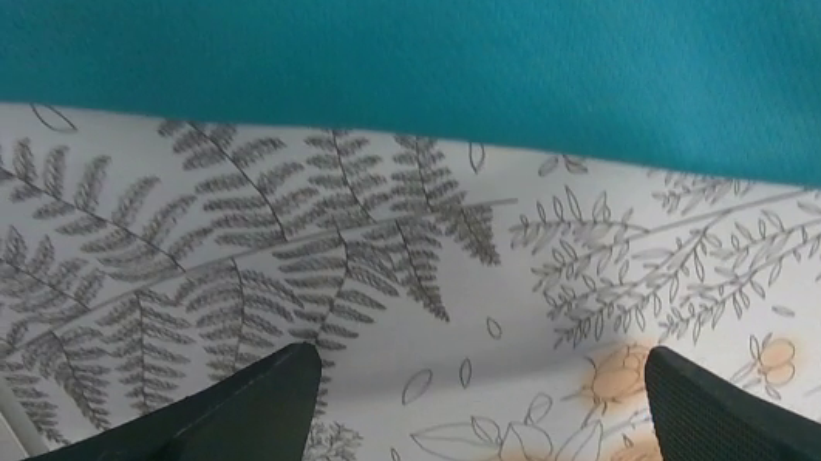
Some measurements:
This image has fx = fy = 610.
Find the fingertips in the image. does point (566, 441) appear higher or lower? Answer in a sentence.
In the image, point (566, 441) appears lower than the fingertips.

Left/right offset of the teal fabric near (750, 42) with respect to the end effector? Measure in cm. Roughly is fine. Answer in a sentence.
The left/right gap between the gripper fingers and the teal fabric measures 6 cm to the right.

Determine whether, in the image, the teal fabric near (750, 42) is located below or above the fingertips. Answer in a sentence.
In the image, the teal fabric near (750, 42) is above the fingertips.

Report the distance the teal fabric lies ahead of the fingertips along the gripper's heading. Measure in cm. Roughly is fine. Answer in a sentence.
The approach-axis offset between the TCP and the teal fabric is 4 cm.

